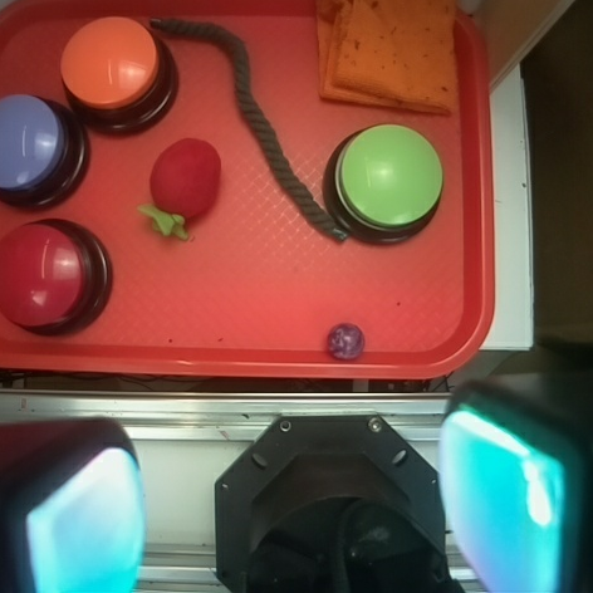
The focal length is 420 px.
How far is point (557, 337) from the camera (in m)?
0.30
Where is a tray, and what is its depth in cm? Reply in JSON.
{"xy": [245, 298], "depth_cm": 29.9}
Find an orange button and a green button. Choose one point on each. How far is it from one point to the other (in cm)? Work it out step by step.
Orange button: at (108, 64), depth ≈ 27.8 cm
Green button: at (391, 168), depth ≈ 27.6 cm
Offset across the image ≈ 20.9 cm
Depth offset = 27.8 - 27.6 = 0.2 cm
Straight-line distance = sqrt(offset across the image^2 + depth offset^2) = sqrt(20.9^2 + 0.2^2) = 20.9 cm
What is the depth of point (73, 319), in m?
0.28
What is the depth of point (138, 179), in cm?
30.5
